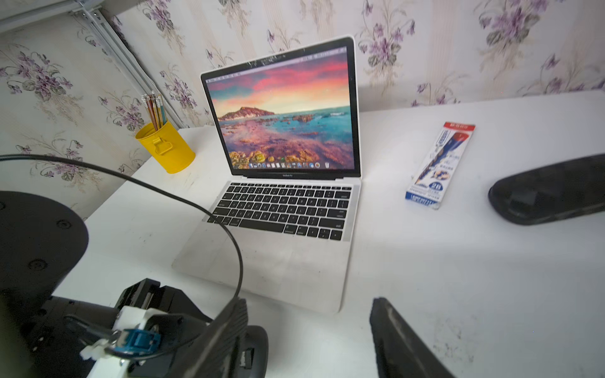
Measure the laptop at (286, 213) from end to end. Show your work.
Real span ≈ 34.6 cm
Edge pixels: (277, 54), (292, 303)
Span in the image = sqrt((292 - 277)^2 + (303 - 54)^2) = 249 px
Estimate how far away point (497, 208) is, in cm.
26.7
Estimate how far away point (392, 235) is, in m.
0.30
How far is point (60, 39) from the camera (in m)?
0.56
